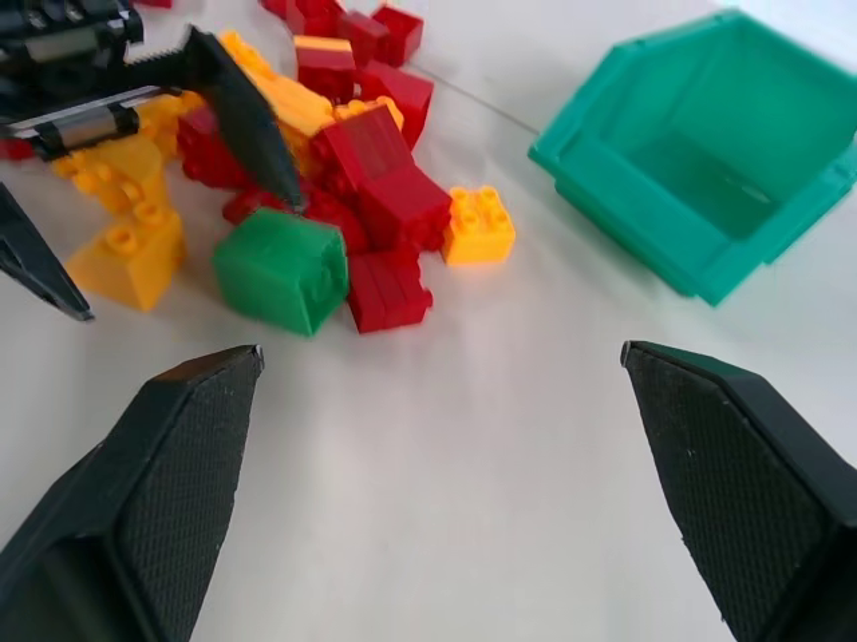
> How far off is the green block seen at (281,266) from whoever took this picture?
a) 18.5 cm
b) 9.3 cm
a
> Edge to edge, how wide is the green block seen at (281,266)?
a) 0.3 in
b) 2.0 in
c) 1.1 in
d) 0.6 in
b
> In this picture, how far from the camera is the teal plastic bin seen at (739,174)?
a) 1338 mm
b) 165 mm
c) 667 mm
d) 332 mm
d
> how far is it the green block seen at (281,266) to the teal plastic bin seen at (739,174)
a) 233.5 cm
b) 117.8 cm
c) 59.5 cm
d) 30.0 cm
d
